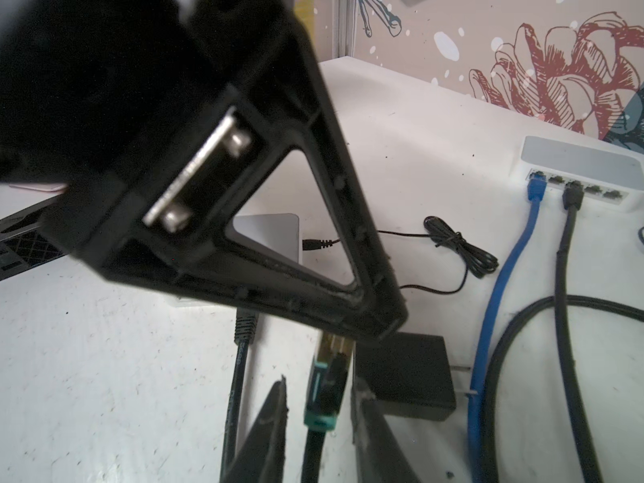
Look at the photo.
- Depth to the teal-banded plug at <325, 387>, please. Roughly is fine.
- ~0.09 m
